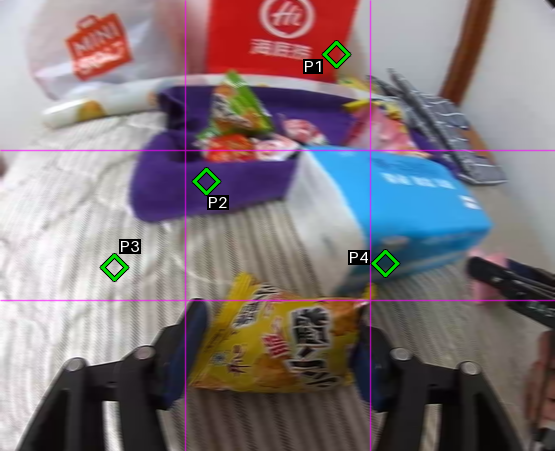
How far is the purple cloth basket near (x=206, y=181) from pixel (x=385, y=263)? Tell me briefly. Close to 12.2 cm.
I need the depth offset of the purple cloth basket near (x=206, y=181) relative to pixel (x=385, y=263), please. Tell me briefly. by 2.9 cm
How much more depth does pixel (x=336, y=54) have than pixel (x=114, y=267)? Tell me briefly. By about 22.2 cm.
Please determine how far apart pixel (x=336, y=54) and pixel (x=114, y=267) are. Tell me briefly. They're about 44.3 cm apart.
